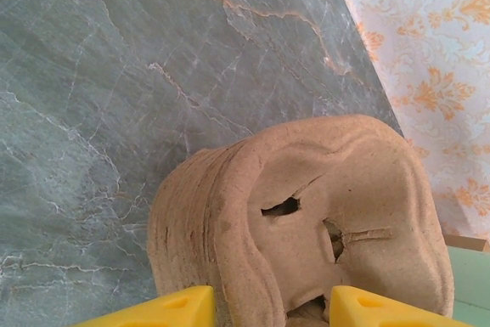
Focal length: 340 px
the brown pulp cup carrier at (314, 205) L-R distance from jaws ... 1.8 cm to the right.
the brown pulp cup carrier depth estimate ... 14.5 cm.
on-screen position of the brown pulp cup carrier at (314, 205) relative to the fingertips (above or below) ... Above.
